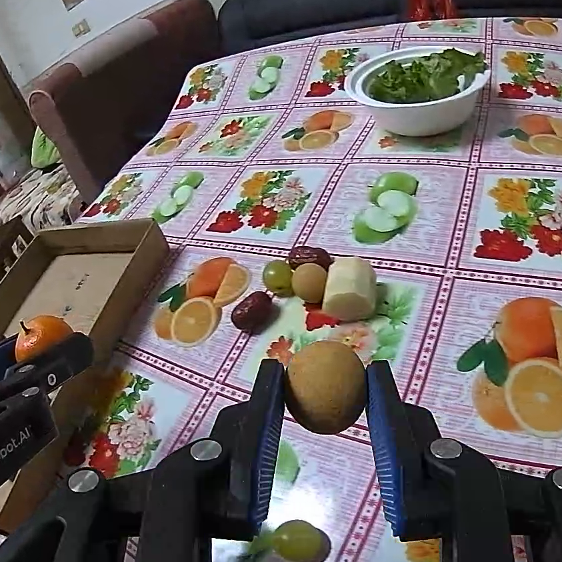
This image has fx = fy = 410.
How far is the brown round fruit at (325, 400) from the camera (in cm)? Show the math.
Real span ≈ 2.6 cm
Opposite edges: (325, 340), (325, 434)
Apparent span = 434 - 340 = 94 px
Depth = focal length * real span / apparent span = 410 * 2.6 / 94 = 11.3 cm
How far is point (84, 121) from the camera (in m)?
1.23
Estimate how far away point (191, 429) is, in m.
0.24
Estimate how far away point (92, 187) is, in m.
1.37
